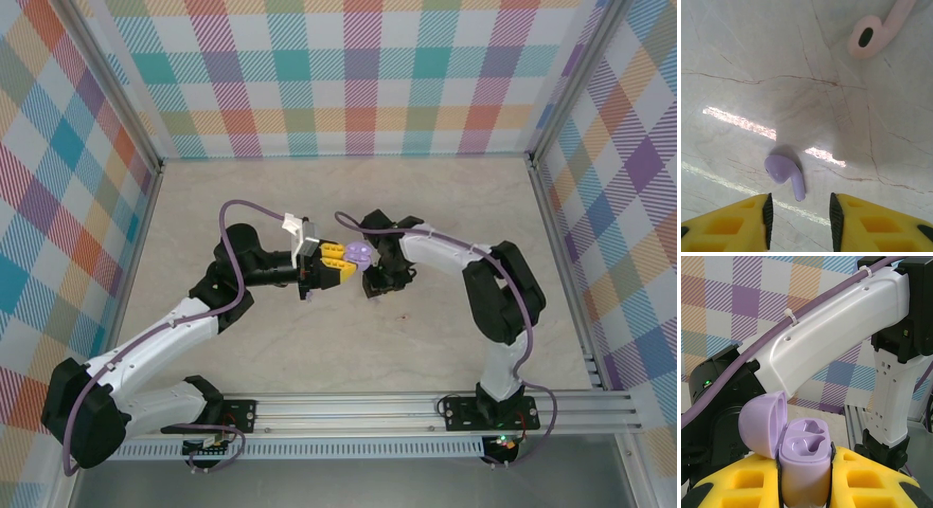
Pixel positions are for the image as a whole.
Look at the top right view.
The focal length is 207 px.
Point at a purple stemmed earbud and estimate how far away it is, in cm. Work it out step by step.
Location: (784, 170)
Edges: (767, 157), (804, 189)
Apparent size = √((804 - 767)² + (189 - 157)²) = 49 px
Physical size ≈ 2.8 cm
Distance from the camera = focal length × physical size / apparent size = 207 × 2.8 / 49 = 11.8 cm
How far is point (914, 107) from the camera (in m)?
0.09
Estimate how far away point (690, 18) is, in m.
0.09
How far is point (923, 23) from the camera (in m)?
0.08
